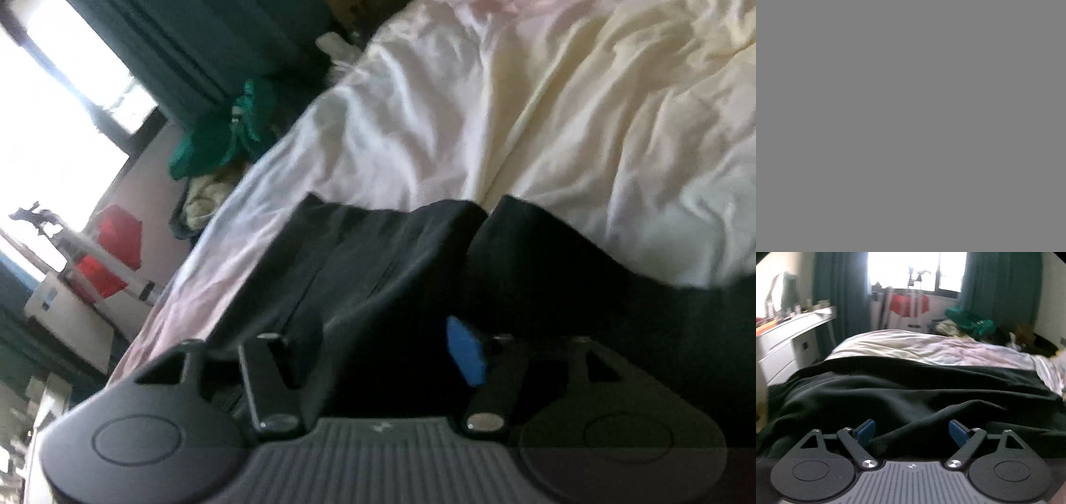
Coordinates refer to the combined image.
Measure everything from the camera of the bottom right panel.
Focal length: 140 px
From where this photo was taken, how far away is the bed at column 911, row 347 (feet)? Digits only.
1.9

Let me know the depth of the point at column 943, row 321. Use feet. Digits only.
4.8

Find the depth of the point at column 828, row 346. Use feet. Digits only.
5.8

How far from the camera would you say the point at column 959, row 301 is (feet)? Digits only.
4.9

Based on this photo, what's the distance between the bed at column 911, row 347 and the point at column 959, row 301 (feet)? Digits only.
4.6

